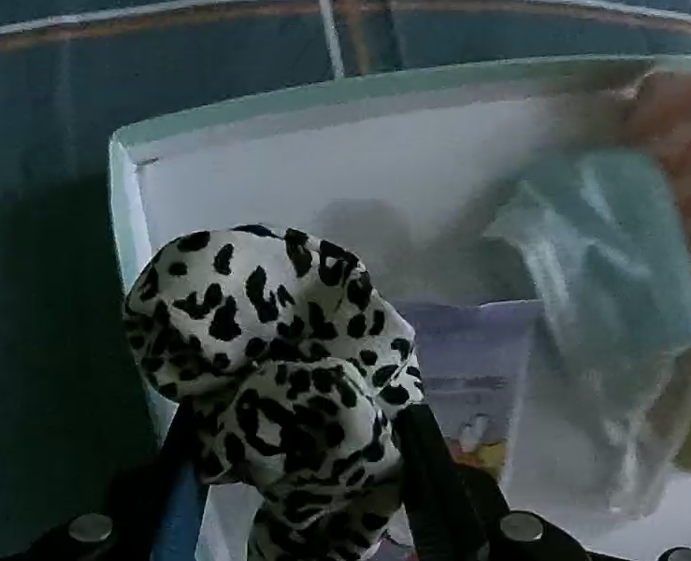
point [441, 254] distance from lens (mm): 186
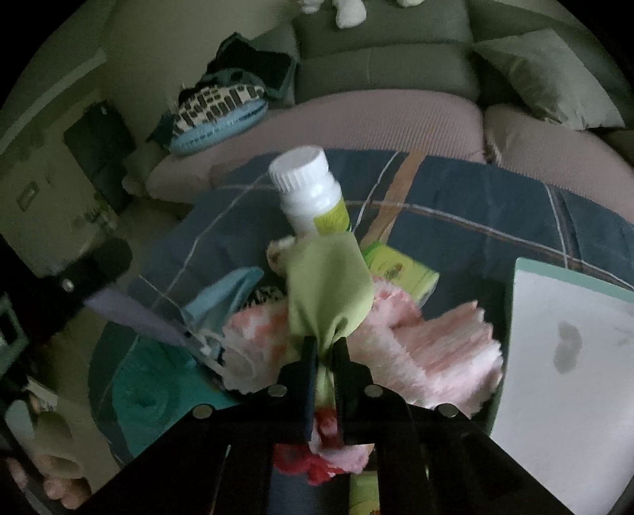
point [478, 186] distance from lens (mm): 231
